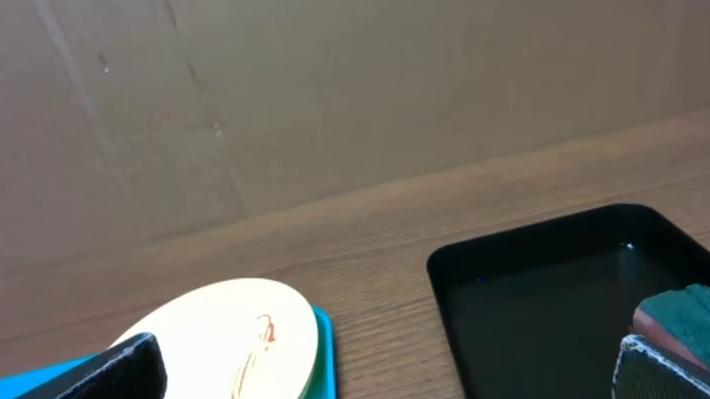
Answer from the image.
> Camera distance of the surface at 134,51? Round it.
57 cm
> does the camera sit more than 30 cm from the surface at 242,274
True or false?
true
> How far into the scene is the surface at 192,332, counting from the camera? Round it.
42 cm
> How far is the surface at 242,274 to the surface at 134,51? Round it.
30 cm
